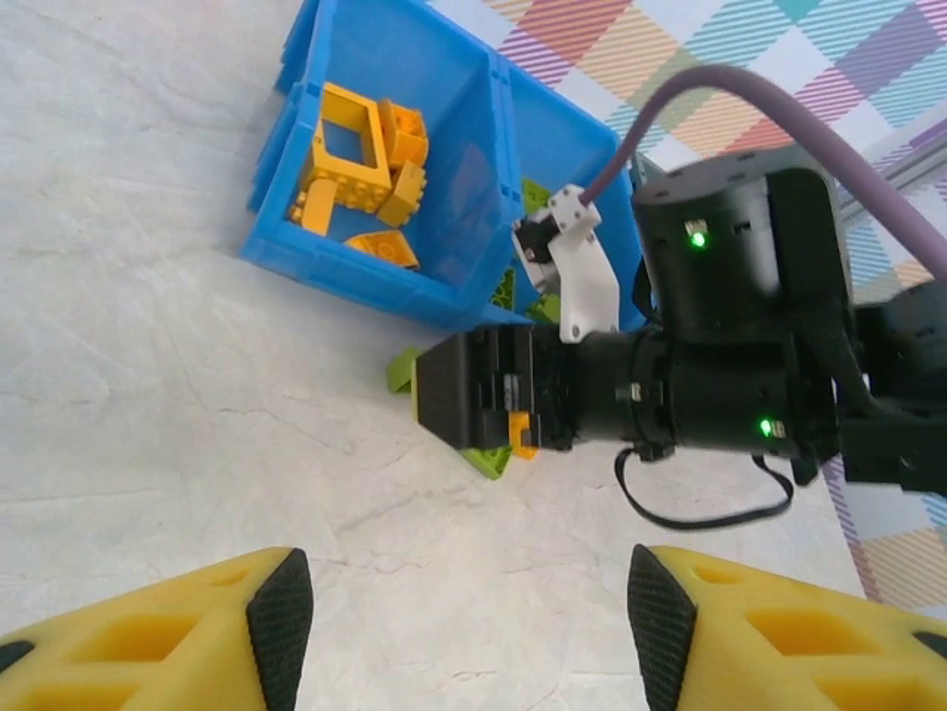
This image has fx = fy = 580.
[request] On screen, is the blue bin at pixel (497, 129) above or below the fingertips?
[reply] above
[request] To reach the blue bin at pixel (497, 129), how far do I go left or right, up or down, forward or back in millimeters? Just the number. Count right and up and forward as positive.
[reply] 25, 35, 397
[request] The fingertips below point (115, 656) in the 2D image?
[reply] no
